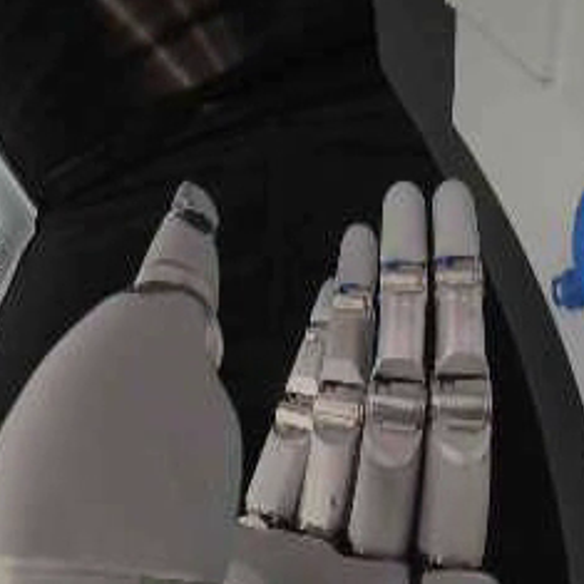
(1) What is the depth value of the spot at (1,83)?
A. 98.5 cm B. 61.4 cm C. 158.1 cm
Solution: A
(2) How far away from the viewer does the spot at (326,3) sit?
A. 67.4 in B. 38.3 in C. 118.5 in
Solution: B
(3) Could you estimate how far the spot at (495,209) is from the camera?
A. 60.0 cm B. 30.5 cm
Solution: B
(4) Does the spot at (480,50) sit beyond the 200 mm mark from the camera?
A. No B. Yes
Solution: B
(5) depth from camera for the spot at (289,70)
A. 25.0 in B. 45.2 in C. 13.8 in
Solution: B
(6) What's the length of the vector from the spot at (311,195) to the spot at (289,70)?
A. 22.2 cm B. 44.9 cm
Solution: B
